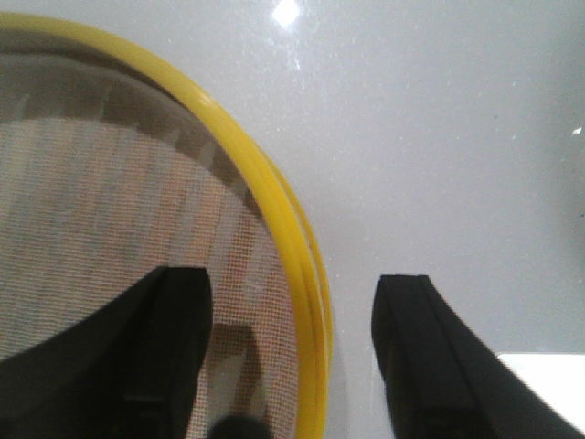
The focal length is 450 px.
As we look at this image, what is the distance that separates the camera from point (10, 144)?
172 mm

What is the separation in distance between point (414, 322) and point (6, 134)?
0.538ft

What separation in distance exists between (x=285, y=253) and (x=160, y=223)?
0.060m

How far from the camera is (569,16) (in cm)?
18.4

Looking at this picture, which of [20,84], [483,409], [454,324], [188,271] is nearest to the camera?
[483,409]

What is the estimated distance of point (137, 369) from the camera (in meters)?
0.079

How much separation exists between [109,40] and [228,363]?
119 mm

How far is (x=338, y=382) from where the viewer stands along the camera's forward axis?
179 mm

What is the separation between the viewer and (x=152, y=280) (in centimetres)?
10.5

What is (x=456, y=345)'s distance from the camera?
0.085 metres

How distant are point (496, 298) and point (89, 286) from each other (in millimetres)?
155

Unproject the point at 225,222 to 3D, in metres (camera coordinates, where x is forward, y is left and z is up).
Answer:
(0.162, 0.025, -0.008)

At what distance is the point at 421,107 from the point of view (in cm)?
18.6

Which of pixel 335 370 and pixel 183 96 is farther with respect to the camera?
pixel 335 370

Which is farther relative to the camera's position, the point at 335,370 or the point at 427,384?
the point at 335,370

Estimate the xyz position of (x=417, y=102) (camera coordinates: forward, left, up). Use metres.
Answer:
(0.187, -0.051, 0.040)

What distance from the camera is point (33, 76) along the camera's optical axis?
0.168 meters

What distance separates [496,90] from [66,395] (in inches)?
7.14

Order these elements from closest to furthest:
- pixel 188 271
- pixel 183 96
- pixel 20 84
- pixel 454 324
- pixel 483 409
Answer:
pixel 483 409 < pixel 454 324 < pixel 188 271 < pixel 183 96 < pixel 20 84

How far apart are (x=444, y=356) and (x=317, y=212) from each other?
10.8 cm

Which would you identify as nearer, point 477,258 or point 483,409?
point 483,409

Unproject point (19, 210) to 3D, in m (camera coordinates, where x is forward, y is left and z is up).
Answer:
(0.170, 0.103, -0.004)

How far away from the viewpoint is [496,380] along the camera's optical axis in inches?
2.97
